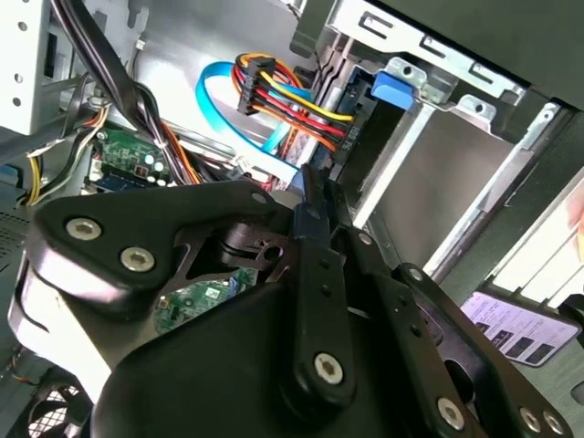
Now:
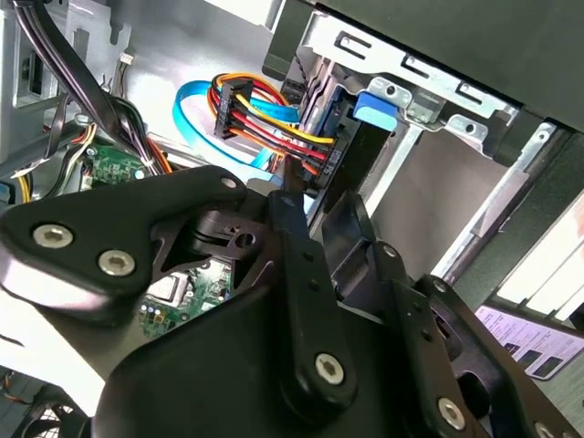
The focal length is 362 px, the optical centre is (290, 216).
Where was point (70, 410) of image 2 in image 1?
[76, 392]
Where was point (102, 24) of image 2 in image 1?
[120, 6]
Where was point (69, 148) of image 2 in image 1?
[80, 131]
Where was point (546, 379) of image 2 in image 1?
[537, 365]
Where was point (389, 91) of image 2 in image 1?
[405, 71]
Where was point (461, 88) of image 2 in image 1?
[474, 68]
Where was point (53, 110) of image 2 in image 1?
[70, 91]
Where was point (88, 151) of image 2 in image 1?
[98, 134]
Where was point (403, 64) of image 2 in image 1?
[422, 44]
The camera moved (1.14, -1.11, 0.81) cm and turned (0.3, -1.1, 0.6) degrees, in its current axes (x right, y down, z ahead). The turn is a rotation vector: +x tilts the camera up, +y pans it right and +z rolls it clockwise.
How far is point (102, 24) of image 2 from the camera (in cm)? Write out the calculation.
Match in image 1: (120, 6)
Lens distortion: small
Without the rotation = (120, 6) rotated by (-0.3, 1.1, -0.6) degrees = (127, 12)
Disparity in x = 127 - 102 = 25 px
Pixels from centre = 127 - 290 = -163 px
Depth = (focal length * move right - pixels from centre * move ahead) / disparity = (362 * 1.14 - (-163) * 0.81) / 25 = (412.68 - (-132.03)) / 25 = 544.71 / 25 = 21.8 cm
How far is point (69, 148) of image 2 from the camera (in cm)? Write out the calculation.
Match in image 1: (80, 131)
Lens distortion: small
Without the rotation = (80, 131) rotated by (-0.3, 1.1, -0.6) degrees = (89, 136)
Disparity in x = 89 - 69 = 20 px
Pixels from centre = 89 - 290 = -201 px
Depth = (focal length * move right - pixels from centre * move ahead) / disparity = (362 * 1.14 - (-201) * 0.81) / 20 = (412.68 - (-162.81)) / 20 = 575.49 / 20 = 28.8 cm
